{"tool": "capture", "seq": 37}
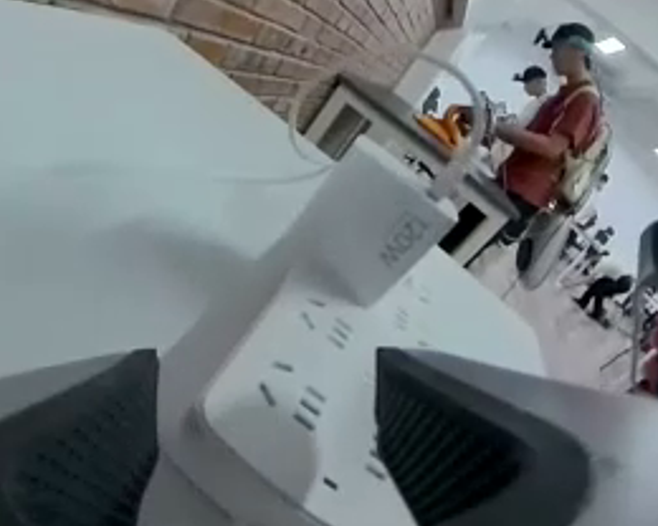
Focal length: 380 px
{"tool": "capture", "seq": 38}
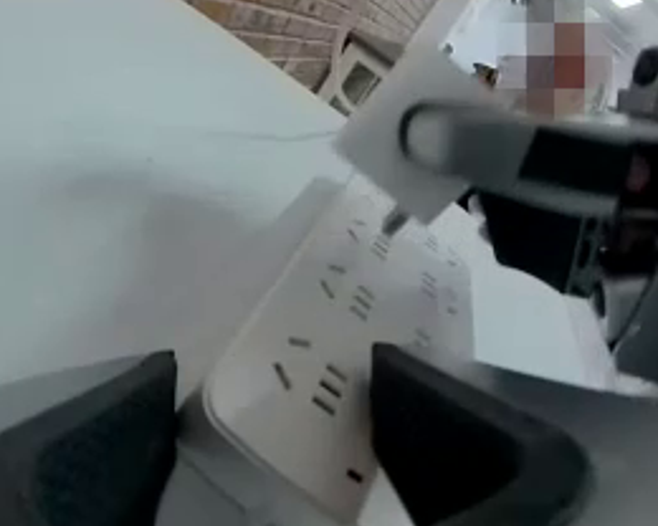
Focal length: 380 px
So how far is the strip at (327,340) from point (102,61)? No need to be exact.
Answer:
24 cm
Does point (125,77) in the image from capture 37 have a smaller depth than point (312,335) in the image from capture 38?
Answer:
no
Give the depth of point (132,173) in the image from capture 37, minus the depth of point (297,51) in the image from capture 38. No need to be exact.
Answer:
-73 cm
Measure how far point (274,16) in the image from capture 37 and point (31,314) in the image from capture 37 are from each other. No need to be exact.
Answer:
73 cm
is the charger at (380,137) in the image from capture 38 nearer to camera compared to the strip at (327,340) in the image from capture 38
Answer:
no
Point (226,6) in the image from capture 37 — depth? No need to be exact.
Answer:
51 cm
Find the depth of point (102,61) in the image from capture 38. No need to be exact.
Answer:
21 cm
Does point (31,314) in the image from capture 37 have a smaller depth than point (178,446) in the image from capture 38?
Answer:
no
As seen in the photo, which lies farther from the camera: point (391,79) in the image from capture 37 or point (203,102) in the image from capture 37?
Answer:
point (391,79) in the image from capture 37
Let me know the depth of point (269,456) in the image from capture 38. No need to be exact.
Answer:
9 cm
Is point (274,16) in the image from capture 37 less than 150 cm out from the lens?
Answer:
yes
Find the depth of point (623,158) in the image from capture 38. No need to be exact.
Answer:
11 cm
